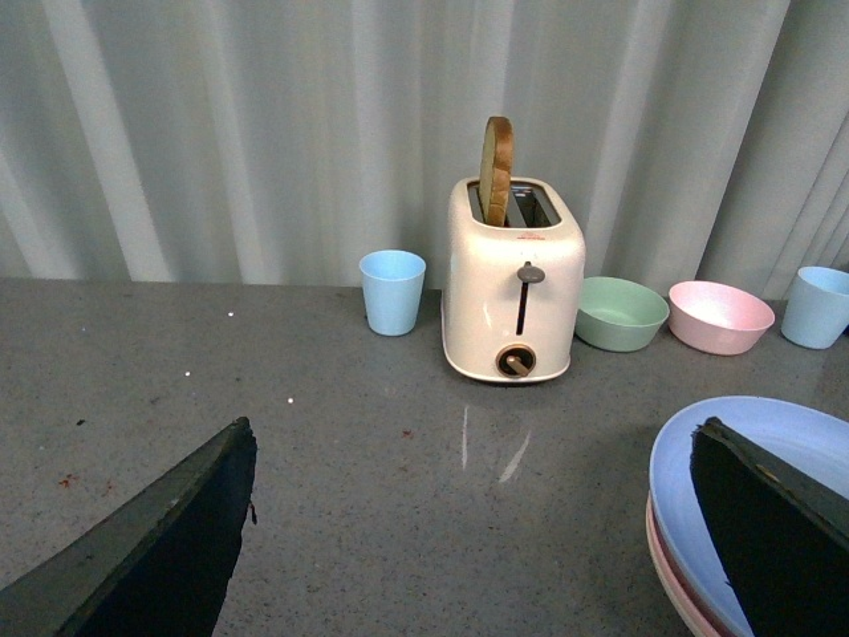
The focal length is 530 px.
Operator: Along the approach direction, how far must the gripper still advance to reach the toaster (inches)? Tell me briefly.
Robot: About 14.2 inches, forward only.
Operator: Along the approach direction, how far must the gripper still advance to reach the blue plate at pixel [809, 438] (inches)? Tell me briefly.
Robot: About 9.1 inches, forward only.
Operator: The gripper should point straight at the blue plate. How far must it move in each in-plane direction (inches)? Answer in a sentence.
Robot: 11.5 inches to the right and 8.3 inches down should do it.
